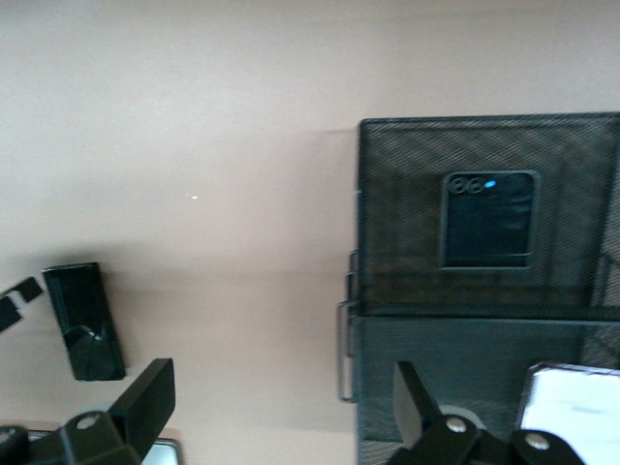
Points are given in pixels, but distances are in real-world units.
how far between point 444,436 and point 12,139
They're about 20.9 inches apart.

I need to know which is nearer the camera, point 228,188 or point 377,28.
Point 377,28 is nearer.

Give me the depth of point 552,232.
I'd say 14.9 inches.

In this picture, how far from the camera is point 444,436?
I'd say 3.9 inches.

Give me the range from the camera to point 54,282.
Around 18.0 inches.

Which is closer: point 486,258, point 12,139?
point 486,258

